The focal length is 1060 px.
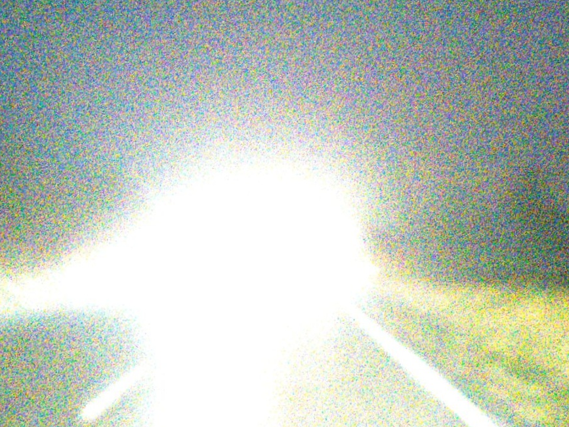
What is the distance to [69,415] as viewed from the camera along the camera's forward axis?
975cm

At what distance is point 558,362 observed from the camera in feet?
53.3

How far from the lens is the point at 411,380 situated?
41.0 ft

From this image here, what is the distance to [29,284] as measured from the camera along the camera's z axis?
37976mm

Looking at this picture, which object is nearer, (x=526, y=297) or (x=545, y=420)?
(x=545, y=420)

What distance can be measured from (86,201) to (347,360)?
1452 inches

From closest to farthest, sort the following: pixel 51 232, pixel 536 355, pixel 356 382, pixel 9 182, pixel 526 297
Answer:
pixel 356 382 < pixel 536 355 < pixel 526 297 < pixel 9 182 < pixel 51 232

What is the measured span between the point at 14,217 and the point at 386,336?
913 inches

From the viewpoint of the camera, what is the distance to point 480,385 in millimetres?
12066

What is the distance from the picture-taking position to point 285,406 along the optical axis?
10.3 m

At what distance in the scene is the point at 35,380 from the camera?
12355 millimetres

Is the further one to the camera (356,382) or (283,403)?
(356,382)

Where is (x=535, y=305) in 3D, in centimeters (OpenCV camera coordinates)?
(523, 182, 2194)

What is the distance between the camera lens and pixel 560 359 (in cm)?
1655

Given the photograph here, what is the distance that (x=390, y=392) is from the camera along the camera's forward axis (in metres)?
11.4

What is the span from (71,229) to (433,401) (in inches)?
1507

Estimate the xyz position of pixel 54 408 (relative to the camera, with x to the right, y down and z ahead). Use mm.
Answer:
(-2214, 1791, 10231)

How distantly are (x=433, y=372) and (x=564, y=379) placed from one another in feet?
6.61

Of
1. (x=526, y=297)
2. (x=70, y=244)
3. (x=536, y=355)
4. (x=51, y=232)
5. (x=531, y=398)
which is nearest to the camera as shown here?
(x=531, y=398)

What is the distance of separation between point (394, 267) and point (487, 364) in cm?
4393

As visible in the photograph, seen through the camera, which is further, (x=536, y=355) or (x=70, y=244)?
(x=70, y=244)

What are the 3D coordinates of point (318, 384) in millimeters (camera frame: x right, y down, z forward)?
(385, 1826, 11802)

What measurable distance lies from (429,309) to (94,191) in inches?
1227
